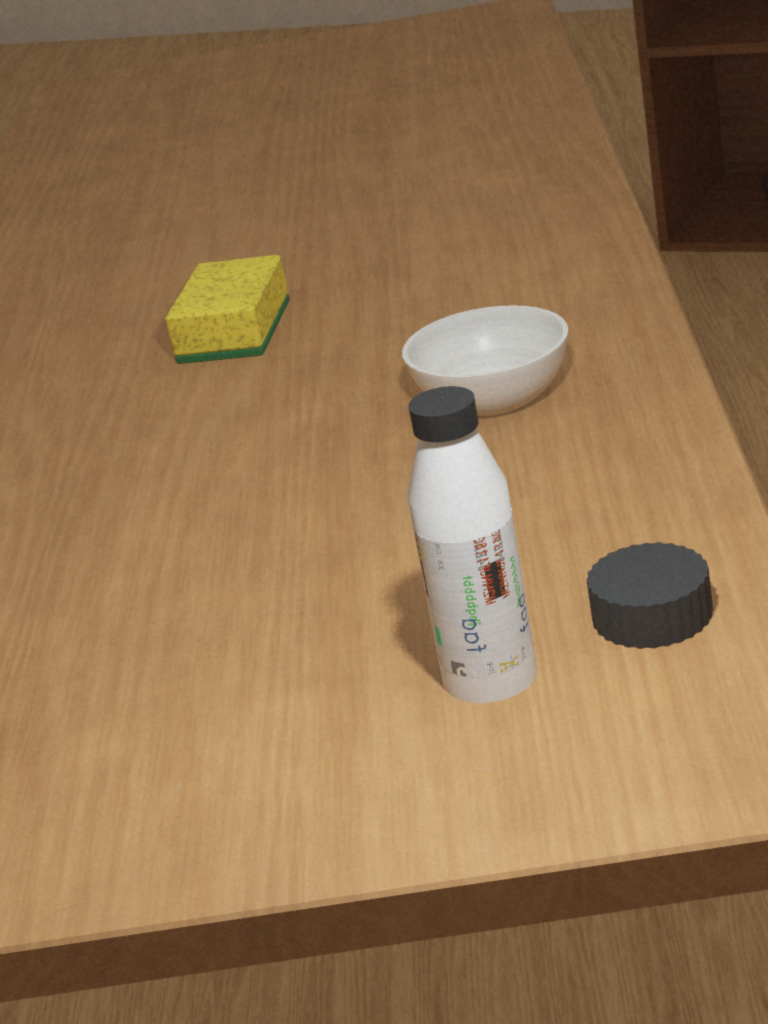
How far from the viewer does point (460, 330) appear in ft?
3.911

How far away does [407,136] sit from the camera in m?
1.684

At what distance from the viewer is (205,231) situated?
1.550 metres

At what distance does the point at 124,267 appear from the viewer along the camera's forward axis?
4.942 feet

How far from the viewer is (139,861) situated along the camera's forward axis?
81.7cm

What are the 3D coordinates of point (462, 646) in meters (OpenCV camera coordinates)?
(0.037, 0.063, 0.864)

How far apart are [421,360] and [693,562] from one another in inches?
12.51

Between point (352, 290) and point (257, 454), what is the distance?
258 millimetres

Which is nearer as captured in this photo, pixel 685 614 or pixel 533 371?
pixel 685 614

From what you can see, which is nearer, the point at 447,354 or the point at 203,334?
the point at 447,354

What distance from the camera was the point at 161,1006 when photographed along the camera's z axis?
163.8 centimetres

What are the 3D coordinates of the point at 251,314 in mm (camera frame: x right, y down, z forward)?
(-92, -137, 1279)

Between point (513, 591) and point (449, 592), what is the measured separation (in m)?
0.031

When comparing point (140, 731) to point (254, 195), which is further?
point (254, 195)

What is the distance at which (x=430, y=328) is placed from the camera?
118.2cm

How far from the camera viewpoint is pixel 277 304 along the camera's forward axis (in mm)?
1340

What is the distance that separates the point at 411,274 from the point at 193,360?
0.614 ft
